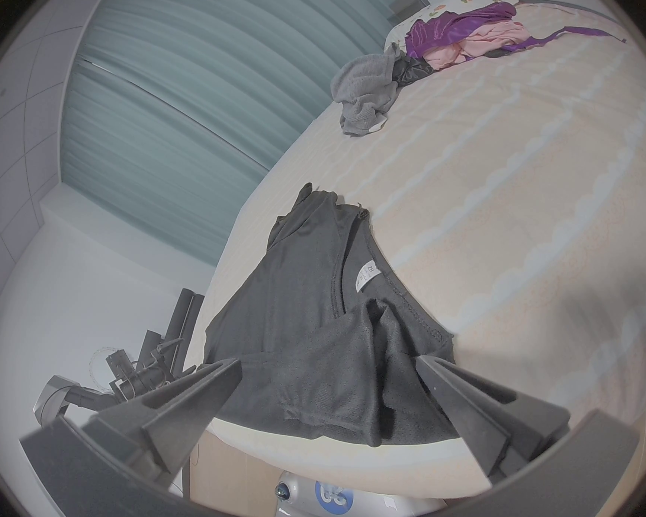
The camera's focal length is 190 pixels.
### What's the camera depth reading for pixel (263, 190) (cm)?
102.3 cm.

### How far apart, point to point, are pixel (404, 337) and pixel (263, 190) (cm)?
107.0 cm.

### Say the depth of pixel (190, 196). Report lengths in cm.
169.8 cm.

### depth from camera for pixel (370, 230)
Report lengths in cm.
21.9 cm.

